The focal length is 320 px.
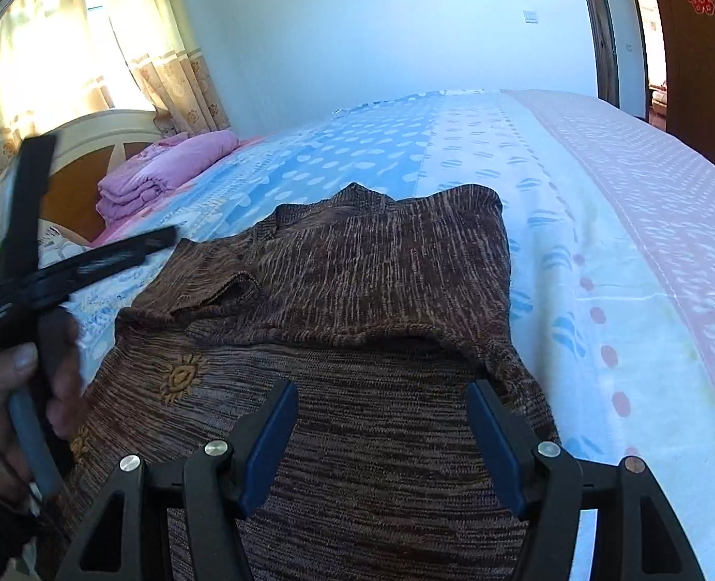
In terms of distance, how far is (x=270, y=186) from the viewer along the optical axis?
539mm

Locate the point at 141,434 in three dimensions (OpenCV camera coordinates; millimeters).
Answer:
(-166, 106, 180)

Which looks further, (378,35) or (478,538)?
(378,35)

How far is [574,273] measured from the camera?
0.185 m

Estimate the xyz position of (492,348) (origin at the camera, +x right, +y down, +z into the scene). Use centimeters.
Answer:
(6.5, 2.8, 14.1)

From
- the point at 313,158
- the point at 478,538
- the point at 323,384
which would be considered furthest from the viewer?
the point at 313,158

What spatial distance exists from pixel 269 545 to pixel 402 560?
0.062 metres

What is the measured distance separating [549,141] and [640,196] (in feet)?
0.692

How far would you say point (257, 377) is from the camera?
191mm

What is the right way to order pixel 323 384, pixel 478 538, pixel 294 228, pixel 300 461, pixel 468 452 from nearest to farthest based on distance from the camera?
1. pixel 478 538
2. pixel 468 452
3. pixel 300 461
4. pixel 323 384
5. pixel 294 228

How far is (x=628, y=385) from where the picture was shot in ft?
0.378

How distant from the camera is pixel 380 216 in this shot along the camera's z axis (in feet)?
0.970

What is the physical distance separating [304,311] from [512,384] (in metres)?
0.145

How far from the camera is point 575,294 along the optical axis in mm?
170

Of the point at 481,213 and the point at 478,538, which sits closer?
the point at 478,538

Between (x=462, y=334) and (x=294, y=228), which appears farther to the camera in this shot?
(x=294, y=228)

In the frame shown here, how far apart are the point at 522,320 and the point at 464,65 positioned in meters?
2.142

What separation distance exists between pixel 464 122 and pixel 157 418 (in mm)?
687

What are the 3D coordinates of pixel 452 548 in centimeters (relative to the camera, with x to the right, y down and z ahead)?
(3.5, 10.1, 8.9)

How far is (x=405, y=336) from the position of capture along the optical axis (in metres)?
0.183

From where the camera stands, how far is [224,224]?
1.520ft

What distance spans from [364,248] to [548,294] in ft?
0.492

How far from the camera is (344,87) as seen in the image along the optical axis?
1.900 m
